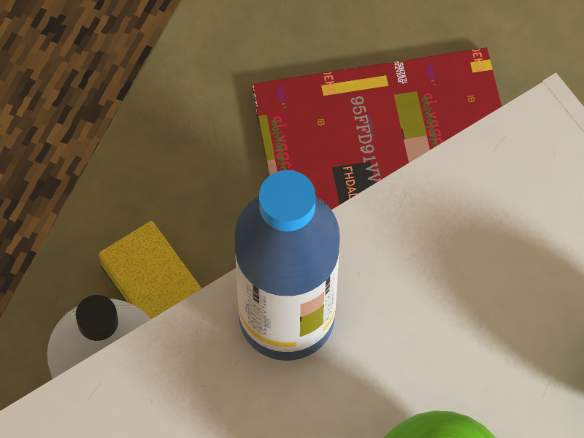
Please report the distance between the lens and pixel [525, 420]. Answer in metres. 1.21
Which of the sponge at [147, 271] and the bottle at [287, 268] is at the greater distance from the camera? sponge
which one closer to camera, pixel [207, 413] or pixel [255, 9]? pixel [207, 413]
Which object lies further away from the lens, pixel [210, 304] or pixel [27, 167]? pixel [27, 167]
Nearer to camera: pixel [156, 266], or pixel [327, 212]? pixel [327, 212]
